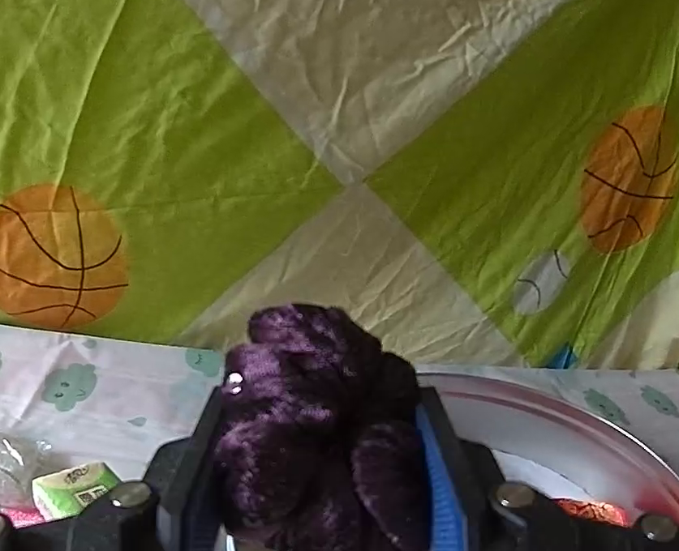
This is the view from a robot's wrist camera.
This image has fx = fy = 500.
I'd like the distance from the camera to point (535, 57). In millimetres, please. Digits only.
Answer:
375
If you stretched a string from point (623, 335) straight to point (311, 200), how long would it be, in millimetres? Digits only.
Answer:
401
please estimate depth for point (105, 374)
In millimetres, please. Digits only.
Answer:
382
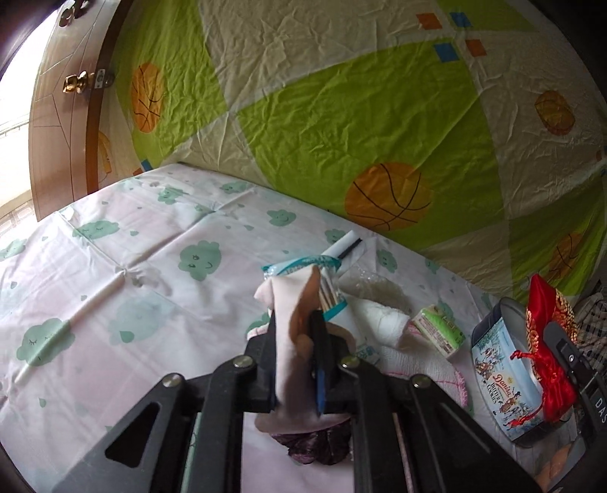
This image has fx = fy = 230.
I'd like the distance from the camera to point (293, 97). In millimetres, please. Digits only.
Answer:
309
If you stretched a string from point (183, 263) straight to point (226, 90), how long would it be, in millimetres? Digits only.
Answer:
319
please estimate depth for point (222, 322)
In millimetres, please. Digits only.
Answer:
183
